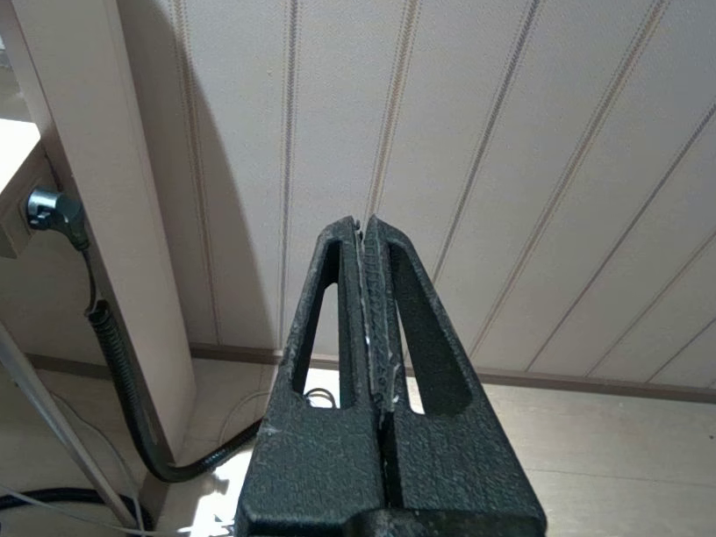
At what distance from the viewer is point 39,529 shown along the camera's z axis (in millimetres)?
957

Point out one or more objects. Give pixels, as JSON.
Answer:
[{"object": "black cable", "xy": [125, 377]}]

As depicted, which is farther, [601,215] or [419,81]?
[601,215]

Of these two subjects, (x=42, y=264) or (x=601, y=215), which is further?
(x=42, y=264)

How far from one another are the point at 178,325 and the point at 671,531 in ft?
3.196

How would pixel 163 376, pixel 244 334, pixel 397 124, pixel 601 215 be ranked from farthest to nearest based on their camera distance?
pixel 244 334, pixel 163 376, pixel 601 215, pixel 397 124

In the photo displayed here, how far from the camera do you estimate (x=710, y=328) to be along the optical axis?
0.924m

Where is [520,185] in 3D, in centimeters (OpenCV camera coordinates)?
(19.7, -10.3, 71.4)

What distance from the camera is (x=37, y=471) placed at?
1.016 m

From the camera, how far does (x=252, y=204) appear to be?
0.761 m

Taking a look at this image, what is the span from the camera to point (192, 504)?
1.026 meters

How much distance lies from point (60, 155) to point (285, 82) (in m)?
0.265

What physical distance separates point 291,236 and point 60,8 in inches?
17.85

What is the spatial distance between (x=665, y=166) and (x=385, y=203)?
327mm

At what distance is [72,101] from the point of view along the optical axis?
437 millimetres

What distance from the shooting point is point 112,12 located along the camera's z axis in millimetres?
506

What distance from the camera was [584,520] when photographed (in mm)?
1094

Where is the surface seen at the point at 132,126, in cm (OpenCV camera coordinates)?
(-24.6, -15.4, 59.2)
